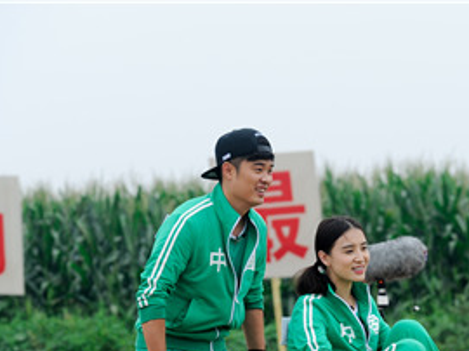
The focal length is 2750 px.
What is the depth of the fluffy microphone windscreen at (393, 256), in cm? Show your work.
Opposite edges: (367, 266), (428, 257)
Actual size: about 27.0 cm
Apparent size = sqrt((428 - 367)^2 + (266 - 257)^2) = 62 px
Depth = focal length * actual size / apparent size = 2750 * 27.0 / 62 = 1197.6 cm
